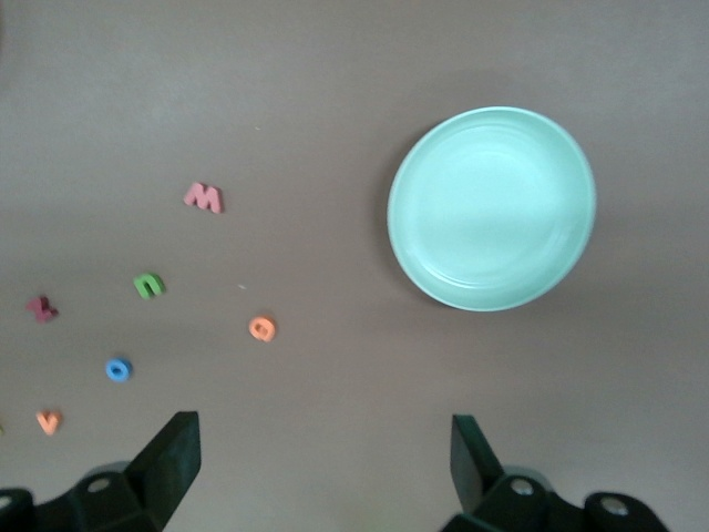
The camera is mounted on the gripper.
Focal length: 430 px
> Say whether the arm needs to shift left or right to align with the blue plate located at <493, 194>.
Right.
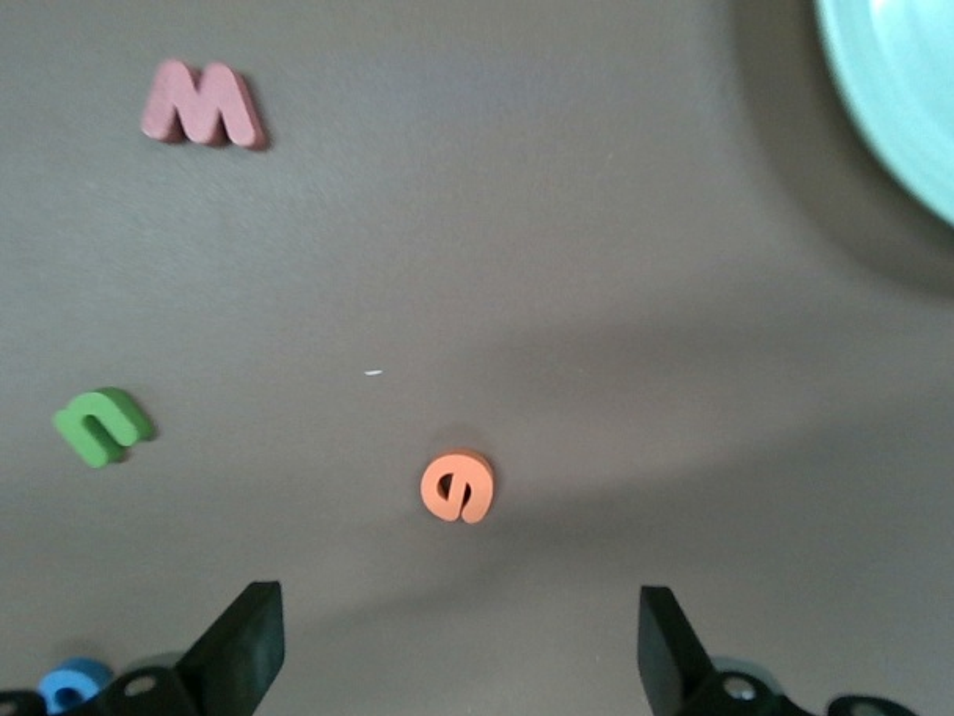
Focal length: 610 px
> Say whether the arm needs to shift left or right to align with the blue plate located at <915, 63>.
Right.
